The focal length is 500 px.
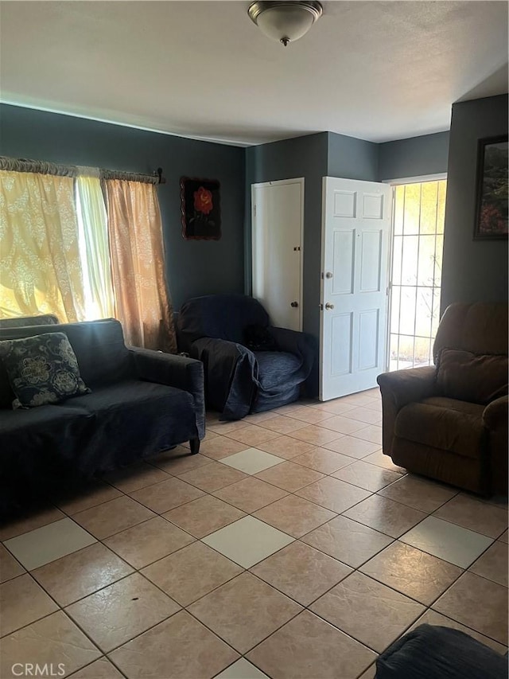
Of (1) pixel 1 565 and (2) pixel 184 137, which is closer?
(1) pixel 1 565

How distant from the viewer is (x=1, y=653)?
1.71 m

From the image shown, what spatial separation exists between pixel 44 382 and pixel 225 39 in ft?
6.81

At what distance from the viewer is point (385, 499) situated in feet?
9.14

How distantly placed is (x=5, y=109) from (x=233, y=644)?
3.59m

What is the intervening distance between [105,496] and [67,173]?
7.80 feet

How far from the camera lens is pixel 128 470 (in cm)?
317

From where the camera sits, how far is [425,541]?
237 cm

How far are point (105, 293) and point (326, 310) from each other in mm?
1903

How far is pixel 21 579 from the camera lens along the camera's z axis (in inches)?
82.8

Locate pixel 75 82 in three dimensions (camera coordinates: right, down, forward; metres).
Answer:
(-1.08, -1.55, 3.02)

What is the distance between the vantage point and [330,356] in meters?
4.57

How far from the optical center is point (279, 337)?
4.74 meters

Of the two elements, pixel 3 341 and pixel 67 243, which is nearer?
pixel 3 341

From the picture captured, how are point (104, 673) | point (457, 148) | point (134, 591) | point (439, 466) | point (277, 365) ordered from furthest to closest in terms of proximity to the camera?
1. point (277, 365)
2. point (457, 148)
3. point (439, 466)
4. point (134, 591)
5. point (104, 673)

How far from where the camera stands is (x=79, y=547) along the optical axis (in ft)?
7.65

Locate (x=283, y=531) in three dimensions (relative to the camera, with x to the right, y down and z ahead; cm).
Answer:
(14, 94, 246)

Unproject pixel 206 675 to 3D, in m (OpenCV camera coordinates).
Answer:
(-0.16, 1.09, 1.63)

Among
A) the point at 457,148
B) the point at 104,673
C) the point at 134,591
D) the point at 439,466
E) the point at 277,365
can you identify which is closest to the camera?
the point at 104,673

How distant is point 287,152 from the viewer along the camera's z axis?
182 inches

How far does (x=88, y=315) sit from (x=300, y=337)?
1.84 m

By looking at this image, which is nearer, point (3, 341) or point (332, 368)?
point (3, 341)

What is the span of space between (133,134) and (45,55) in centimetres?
161
